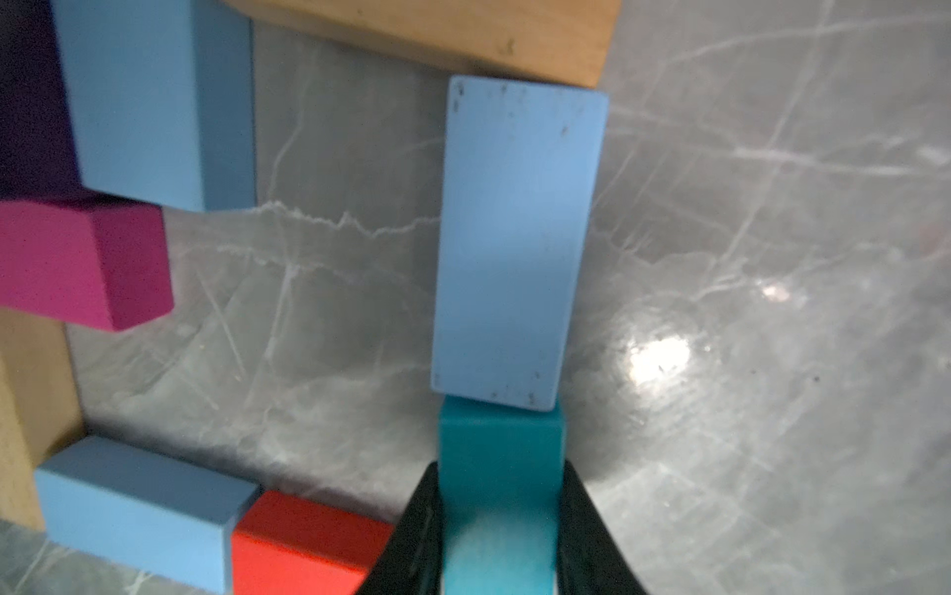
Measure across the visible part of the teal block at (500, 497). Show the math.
Actual size ≈ 2.8 cm
Opposite edges: (442, 495), (558, 499)
Apparent size = √((558 - 442)² + (499 - 495)²) = 116 px
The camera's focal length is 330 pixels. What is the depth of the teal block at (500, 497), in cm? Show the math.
Distance from the camera = focal length × actual size / apparent size = 330 × 2.8 / 116 = 8.0 cm
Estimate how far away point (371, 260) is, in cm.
8.5
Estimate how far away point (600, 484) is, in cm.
9.5
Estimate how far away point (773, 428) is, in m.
0.085
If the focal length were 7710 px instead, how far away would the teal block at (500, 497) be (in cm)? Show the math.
Distance from the camera = focal length × actual size / apparent size = 7710 × 2.8 / 116 = 186.1 cm
